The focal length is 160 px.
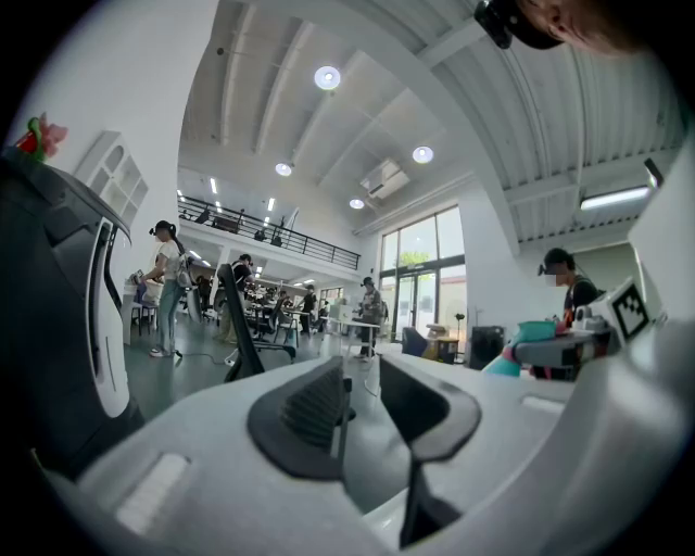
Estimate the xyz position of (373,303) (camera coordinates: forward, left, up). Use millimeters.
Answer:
(2855, -351, -511)

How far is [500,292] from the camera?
2.724 meters

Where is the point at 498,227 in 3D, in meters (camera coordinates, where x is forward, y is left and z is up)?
(2.917, -3.300, 1.070)

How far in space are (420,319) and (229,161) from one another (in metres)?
8.006

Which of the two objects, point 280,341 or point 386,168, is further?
point 386,168

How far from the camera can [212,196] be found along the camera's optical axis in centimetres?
482.9

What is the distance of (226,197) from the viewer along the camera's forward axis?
4988 mm

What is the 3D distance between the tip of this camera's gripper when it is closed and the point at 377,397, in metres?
1.798

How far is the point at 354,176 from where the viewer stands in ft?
17.115

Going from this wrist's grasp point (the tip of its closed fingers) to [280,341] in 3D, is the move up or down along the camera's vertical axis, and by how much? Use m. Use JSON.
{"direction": "down", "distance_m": 1.277}

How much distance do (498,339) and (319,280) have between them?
580.6 centimetres

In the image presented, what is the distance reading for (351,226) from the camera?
22.267 feet

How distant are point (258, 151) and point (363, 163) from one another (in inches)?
140.30

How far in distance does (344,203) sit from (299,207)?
1927mm

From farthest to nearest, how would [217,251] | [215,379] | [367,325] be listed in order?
[217,251]
[367,325]
[215,379]

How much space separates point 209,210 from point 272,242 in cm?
244.4

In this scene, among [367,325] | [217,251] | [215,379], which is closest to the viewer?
[215,379]

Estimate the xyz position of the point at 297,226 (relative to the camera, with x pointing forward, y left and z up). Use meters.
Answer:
(5.638, 2.032, 1.750)

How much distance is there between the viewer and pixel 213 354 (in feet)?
5.238

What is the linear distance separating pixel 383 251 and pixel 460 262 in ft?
9.982

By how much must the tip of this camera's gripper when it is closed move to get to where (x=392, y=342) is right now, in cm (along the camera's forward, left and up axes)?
(487.2, -125.9, -214.0)

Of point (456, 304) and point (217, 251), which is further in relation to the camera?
point (217, 251)

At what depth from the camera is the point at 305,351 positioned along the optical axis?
2842mm

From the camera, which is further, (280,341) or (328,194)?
(328,194)

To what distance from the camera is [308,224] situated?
19.192 feet

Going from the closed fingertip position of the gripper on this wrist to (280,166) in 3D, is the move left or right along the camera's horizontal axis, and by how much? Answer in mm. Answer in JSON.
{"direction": "left", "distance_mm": 2050}

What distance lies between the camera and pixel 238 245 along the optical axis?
425.5cm
